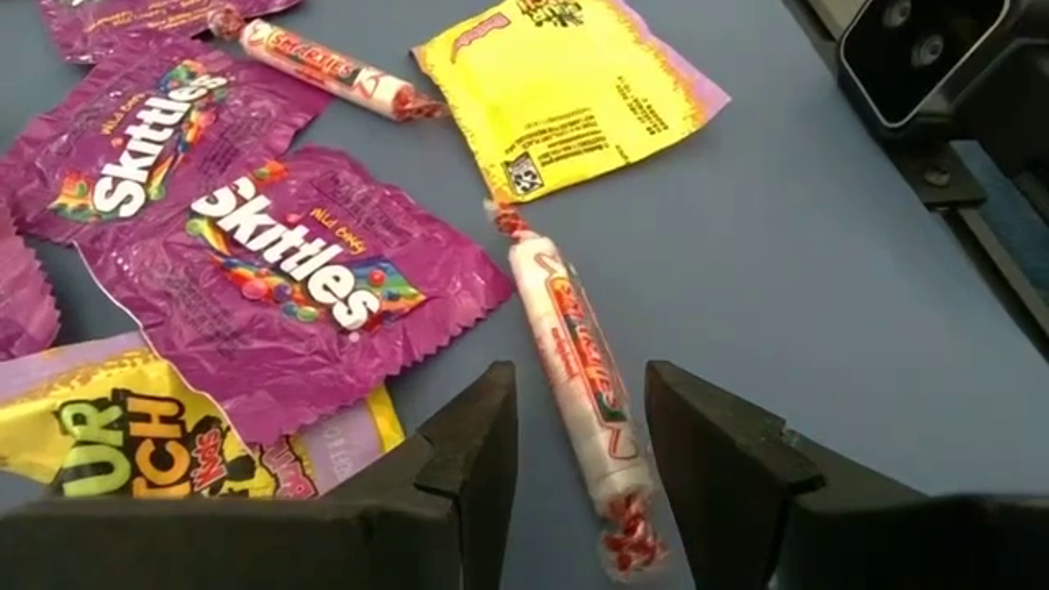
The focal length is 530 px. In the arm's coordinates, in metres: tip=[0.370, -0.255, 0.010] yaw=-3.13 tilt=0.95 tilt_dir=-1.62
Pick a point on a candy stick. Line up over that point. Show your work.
Candy stick: at (577, 361)
Going straight down, the gripper lands at: (576, 395)
Offset right in the image ≈ 0.000 m
Offset up in the image ≈ 0.008 m
Image right, in the arm's axes = (cos(yaw), sin(yaw)) = (cos(-3.13), sin(-3.13)) = (-1.000, -0.012)
Image up, in the arm's axes = (-sin(yaw), cos(yaw)) = (0.012, -1.000)
Move = offset right · image right + offset up · image up = 0.000 · (-1.000, -0.012) + 0.008 · (0.012, -1.000) = (0.000, -0.008) m
Target = tip + move = (0.370, -0.255) + (0.000, -0.008) = (0.370, -0.263) m
Length of the move = √(0.000² + (-0.008)²) = 0.008 m
Lined up already (within 0.02 m)? 0.008 < 0.02, so yes
